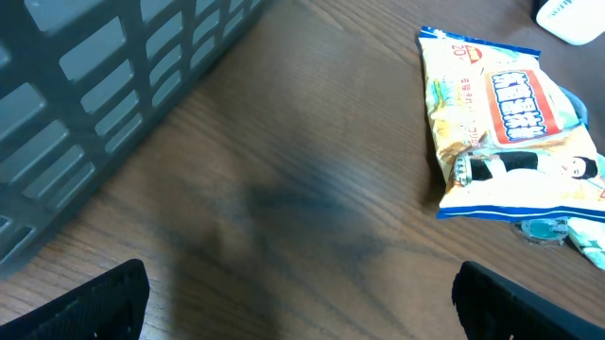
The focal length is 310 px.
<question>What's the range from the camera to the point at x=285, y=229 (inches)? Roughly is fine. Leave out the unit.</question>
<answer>8</answer>
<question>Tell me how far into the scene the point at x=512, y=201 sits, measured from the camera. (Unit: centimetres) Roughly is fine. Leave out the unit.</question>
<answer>22</answer>
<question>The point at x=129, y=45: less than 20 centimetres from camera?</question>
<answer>Yes</answer>
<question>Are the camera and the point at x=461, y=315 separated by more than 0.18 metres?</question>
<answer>No</answer>
